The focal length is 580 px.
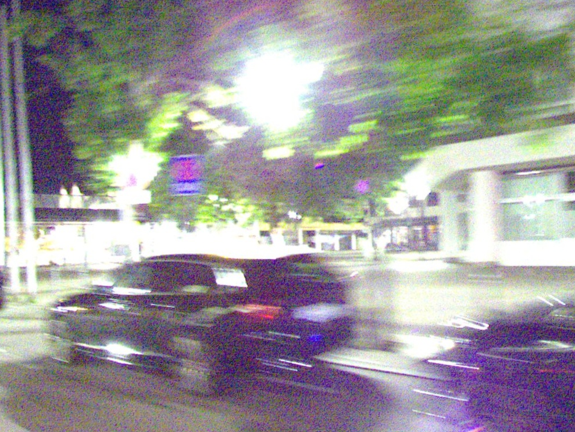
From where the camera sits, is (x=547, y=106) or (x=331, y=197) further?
(x=331, y=197)

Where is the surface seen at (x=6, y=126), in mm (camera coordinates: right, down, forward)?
(-7761, -2415, 17595)

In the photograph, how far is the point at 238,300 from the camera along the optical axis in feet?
18.4

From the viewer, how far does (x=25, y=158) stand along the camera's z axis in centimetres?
1670

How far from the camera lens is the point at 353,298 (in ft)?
20.3

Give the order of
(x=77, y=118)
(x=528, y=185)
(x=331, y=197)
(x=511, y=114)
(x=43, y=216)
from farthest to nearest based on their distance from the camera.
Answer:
1. (x=43, y=216)
2. (x=331, y=197)
3. (x=528, y=185)
4. (x=77, y=118)
5. (x=511, y=114)

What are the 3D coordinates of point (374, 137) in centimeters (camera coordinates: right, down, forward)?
(113, -98, 738)

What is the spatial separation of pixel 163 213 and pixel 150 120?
18753 millimetres

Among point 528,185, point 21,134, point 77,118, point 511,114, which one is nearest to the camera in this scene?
point 511,114

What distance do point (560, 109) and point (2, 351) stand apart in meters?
8.50

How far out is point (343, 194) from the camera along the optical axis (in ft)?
102

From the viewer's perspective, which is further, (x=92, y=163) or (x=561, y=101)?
(x=92, y=163)

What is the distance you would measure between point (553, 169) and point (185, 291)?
53.7ft

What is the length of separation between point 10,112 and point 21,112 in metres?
1.35

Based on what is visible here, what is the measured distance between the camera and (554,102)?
19.8 feet

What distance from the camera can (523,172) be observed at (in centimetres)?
1967

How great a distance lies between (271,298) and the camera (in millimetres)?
5553

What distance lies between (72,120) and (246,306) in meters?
7.86

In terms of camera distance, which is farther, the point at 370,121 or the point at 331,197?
the point at 331,197

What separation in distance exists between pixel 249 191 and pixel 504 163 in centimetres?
1297

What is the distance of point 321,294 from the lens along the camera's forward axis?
586 centimetres

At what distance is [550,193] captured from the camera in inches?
749

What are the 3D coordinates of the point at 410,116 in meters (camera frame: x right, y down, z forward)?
(1.56, -1.21, 7.24)
